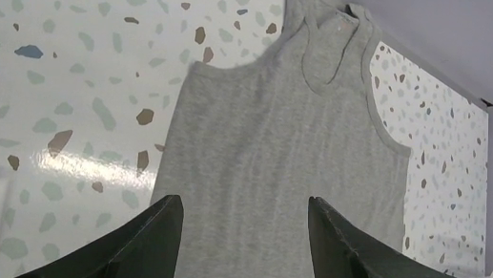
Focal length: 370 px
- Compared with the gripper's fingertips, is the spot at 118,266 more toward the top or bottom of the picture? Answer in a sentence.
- The spot at 118,266 is closer to the bottom edge than the gripper's fingertips.
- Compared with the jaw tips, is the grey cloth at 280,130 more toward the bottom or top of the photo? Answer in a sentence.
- The grey cloth at 280,130 is closer to the top edge than the jaw tips.
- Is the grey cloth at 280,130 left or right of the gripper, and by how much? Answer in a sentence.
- To line the gripper up with the grey cloth at 280,130, it needs to move 3.0 cm to the right.
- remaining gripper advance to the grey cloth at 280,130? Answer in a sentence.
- Projected onto the approach axis, the distance from the fingertips to the grey cloth at 280,130 comes to 23.9 cm.
